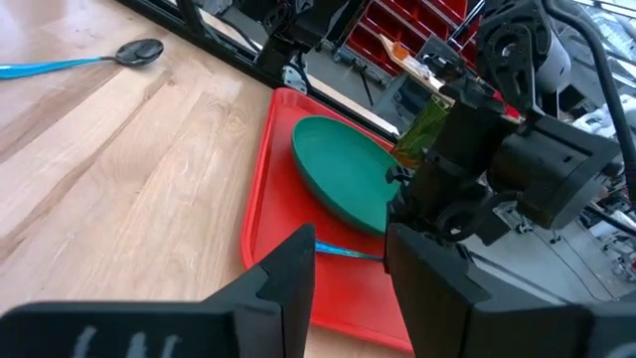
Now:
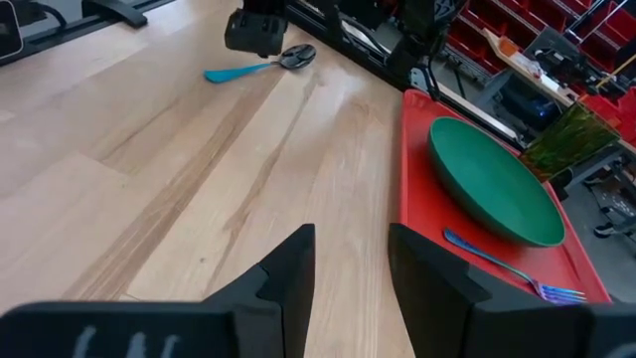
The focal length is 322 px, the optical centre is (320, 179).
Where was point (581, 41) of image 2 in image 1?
[462, 48]
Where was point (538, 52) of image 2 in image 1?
[425, 56]
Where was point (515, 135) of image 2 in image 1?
[395, 130]
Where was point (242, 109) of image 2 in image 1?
[45, 111]
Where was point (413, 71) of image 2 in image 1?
[287, 69]
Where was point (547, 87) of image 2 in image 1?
[435, 87]
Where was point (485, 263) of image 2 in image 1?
[347, 258]
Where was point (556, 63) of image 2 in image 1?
[440, 66]
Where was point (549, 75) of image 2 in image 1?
[436, 76]
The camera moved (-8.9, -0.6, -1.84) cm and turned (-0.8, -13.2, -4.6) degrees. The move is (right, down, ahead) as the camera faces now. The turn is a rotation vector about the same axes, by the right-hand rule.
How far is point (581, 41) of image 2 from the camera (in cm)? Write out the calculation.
In image 1: (462, 48)
Lens distortion: small
Corrected for the turn = (462, 48) rotated by (0.8, 13.2, 4.6) degrees = (577, 39)
Parallax in x = 577 − 581 = -4 px, too small to triangulate
Estimated depth ≈ 341.0 cm
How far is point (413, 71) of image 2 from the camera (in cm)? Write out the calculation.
In image 1: (287, 69)
Lens distortion: small
Corrected for the turn = (287, 69) rotated by (0.8, 13.2, 4.6) degrees = (371, 64)
Parallax in x = 371 − 413 = -42 px
Pixels from centre = 371 − 320 = 51 px
Depth = (focal length × move right − pixels from centre × move ahead) ÷ parallax = (322 × (-8.9) − 51 × (-1.84)) ÷ (-42) = (-2865.8 − (-93.84)) ÷ (-42) = -2771.96 ÷ (-42) = 66.0 cm
